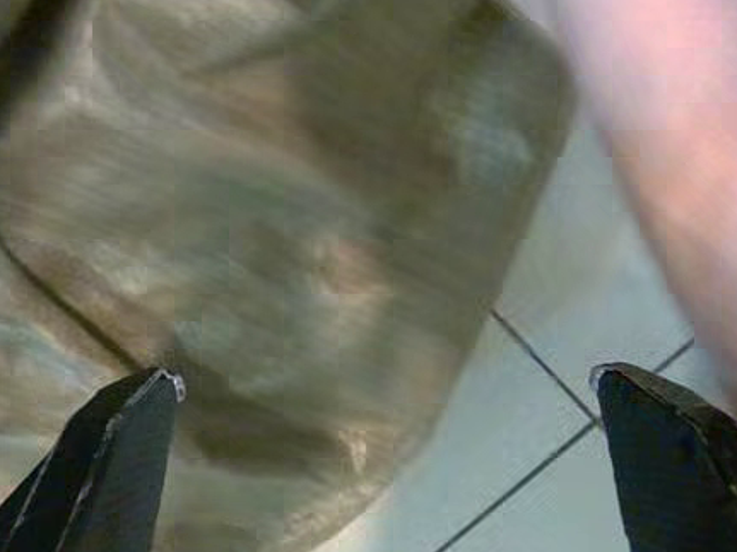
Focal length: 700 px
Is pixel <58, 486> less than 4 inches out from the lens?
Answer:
Yes
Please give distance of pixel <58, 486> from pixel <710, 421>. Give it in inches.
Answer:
2.9 inches
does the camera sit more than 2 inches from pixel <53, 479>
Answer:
Yes
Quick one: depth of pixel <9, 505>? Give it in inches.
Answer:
2.9 inches
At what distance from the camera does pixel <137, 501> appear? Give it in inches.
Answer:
3.5 inches
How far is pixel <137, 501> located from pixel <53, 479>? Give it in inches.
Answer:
0.6 inches
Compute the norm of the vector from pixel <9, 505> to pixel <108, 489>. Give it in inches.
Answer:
0.4 inches
